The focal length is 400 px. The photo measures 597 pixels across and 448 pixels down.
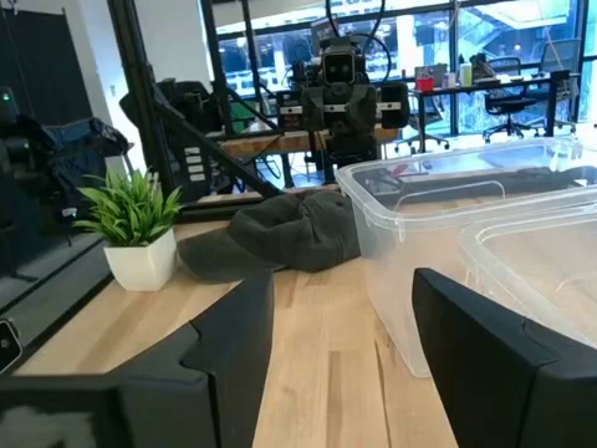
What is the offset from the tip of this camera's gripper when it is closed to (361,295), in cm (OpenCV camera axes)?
(5.9, 6.4, 35.7)

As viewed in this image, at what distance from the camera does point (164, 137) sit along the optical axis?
0.748 metres

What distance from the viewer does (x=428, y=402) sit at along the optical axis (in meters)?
0.306

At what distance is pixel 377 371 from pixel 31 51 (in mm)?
3301

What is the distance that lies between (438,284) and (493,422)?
31mm

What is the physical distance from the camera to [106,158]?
947 mm

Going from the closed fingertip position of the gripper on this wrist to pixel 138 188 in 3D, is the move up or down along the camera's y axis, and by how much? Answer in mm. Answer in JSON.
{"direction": "up", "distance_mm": 64}

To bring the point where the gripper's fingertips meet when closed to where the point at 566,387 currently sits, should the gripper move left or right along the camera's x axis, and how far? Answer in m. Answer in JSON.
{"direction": "right", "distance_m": 0.021}

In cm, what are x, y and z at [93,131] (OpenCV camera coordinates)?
(-46.7, -21.2, 93.3)

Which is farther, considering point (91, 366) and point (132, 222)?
point (132, 222)

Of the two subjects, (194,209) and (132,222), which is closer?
(132,222)

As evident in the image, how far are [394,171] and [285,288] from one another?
197 millimetres

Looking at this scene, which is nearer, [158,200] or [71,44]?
[158,200]

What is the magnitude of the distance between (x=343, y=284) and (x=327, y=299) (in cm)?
3.6

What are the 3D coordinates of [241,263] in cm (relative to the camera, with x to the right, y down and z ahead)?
(-7.7, 5.4, 55.6)

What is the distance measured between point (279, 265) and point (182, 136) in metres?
0.336

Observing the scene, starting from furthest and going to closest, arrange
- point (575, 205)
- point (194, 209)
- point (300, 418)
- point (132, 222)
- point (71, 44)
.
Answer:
1. point (71, 44)
2. point (194, 209)
3. point (132, 222)
4. point (300, 418)
5. point (575, 205)

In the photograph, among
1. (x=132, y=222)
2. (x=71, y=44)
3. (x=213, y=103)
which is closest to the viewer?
(x=132, y=222)

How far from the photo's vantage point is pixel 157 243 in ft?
1.736

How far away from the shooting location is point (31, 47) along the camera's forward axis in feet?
9.020

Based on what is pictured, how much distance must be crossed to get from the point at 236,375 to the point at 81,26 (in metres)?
3.688

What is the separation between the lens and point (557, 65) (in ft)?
12.333

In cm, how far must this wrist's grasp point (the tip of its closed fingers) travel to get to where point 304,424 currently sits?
23.7

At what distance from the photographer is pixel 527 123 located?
12.901 ft

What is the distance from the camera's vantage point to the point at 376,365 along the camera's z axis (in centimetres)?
35.4

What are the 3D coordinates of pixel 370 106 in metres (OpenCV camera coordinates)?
(0.097, -0.159, 0.543)

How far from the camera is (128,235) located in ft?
1.680
